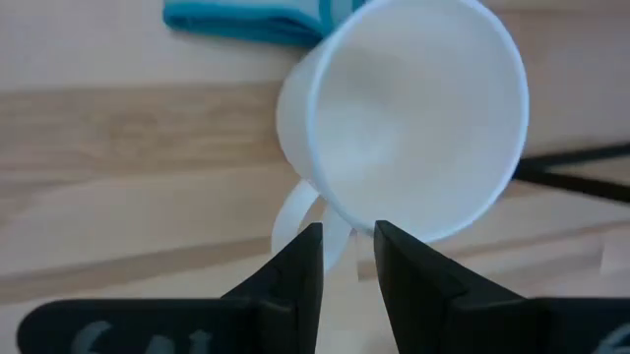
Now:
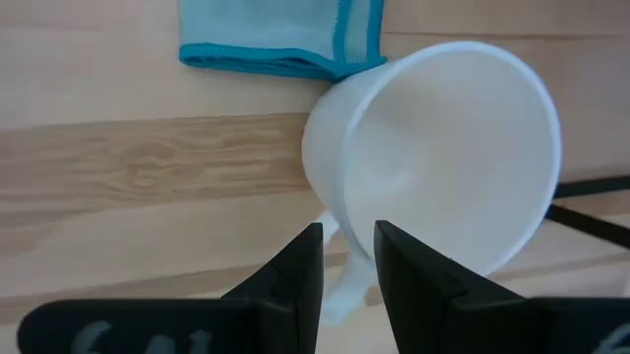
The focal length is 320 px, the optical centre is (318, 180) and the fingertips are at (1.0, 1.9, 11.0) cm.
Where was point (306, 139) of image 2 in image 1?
[280, 110]
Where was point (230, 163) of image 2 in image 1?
[211, 133]
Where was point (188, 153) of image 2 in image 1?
[170, 122]
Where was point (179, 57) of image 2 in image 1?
[164, 16]
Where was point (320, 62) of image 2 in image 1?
[306, 22]
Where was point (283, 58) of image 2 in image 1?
[267, 17]
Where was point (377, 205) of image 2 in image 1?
[354, 177]
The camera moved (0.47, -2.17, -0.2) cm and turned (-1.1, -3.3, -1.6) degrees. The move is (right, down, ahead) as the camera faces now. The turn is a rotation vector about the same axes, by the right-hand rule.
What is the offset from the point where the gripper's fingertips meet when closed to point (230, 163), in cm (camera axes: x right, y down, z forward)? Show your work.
Same point in image 1: (211, 133)
Lens distortion: small
With the camera's turn undone = (211, 133) rotated by (1.1, 3.3, 1.6) degrees = (232, 125)
Disparity in y = 125 - 163 = -38 px
Pixels from centre = 125 - 180 = -55 px
Depth = (focal length * move down - pixels from centre * move ahead) / disparity = (320 * (-2.17) - (-55) * (-0.2)) / (-38) = (-694.4 - 11) / (-38) = -705.4 / (-38) = 18.6 cm
Right of the camera = (x - centre x) * depth / focal length = (230 - 318) * 18.6 / 320 = -5.1 cm
Down from the camera = (y - centre y) * depth / focal length = (163 - 180) * 18.6 / 320 = -1.0 cm
Offset = (right, down, depth) - fingertips = (-5.1, -1.0, 18.6) - (1.0, 1.9, 11.0) = (-6.1, -2.9, 7.6) cm
Would the fingertips close on that exact spot? no
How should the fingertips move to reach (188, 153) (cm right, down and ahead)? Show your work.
Same point in image 1: (170, 122)
Lens distortion: small
With the camera's turn undone = (170, 122) rotated by (1.1, 3.3, 1.6) degrees = (193, 113)
Disparity in y = 113 - 153 = -40 px
Pixels from centre = 113 - 180 = -67 px
Depth = (focal length * move down - pixels from centre * move ahead) / disparity = (320 * (-2.17) - (-67) * (-0.2)) / (-40) = (-694.4 - 13.4) / (-40) = -707.8 / (-40) = 17.7 cm
Right of the camera = (x - centre x) * depth / focal length = (188 - 318) * 17.7 / 320 = -7.2 cm
Down from the camera = (y - centre y) * depth / focal length = (153 - 180) * 17.7 / 320 = -1.5 cm
Offset = (right, down, depth) - fingertips = (-7.2, -1.5, 17.7) - (1.0, 1.9, 11.0) = (-8.2, -3.4, 6.7) cm
Would the fingertips close on that exact spot? no
